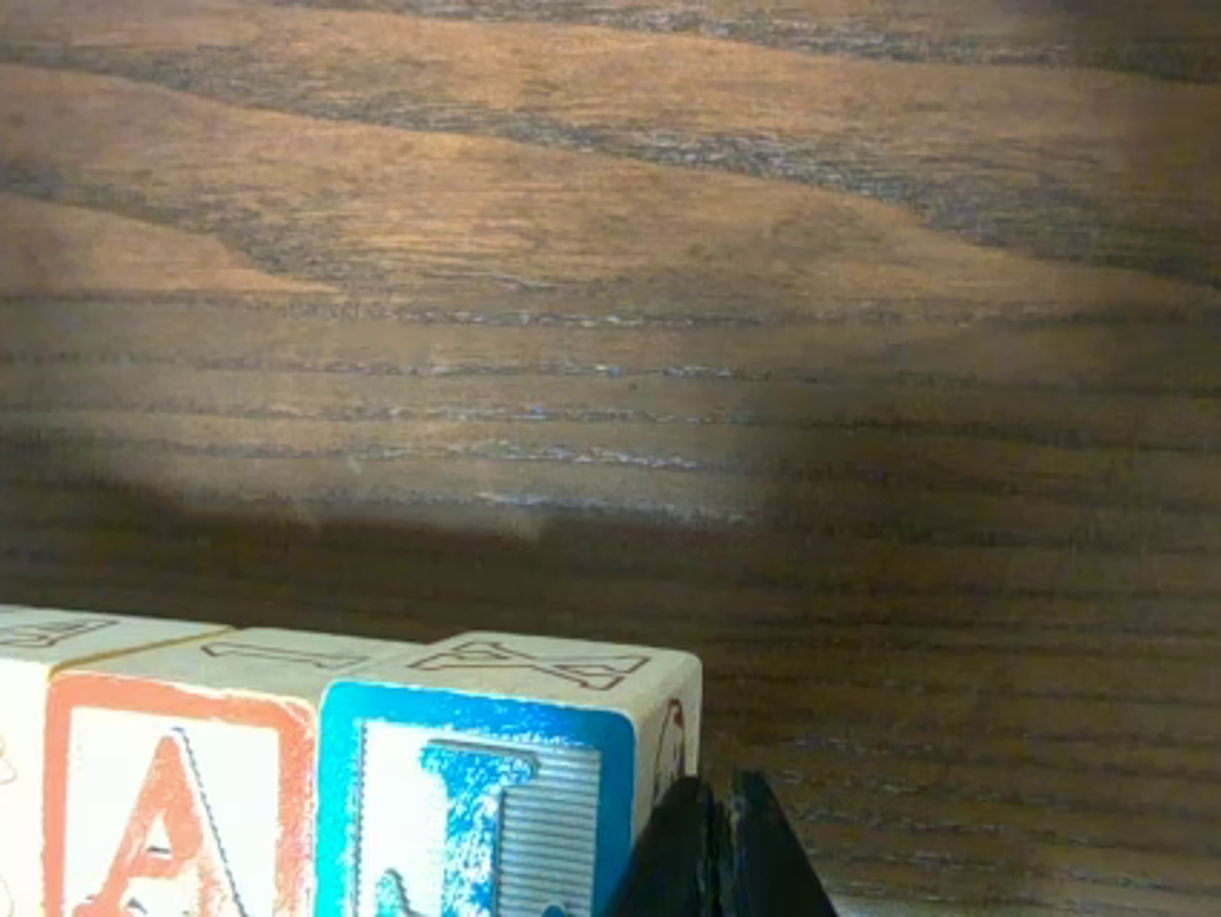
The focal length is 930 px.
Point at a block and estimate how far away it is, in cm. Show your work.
Position in the image: (508, 743)
Edge pixels: (319, 823), (631, 837)
Apparent size = √((631 - 319)² + (837 - 823)²) = 312 px
True size ≈ 2.9 cm
Distance from the camera = focal length · true size / apparent size = 930 · 2.9 / 312 = 8.6 cm
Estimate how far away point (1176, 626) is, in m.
0.097
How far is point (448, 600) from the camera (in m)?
0.113
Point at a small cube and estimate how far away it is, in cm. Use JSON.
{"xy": [182, 720], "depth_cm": 8.5}
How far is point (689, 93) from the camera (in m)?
0.107
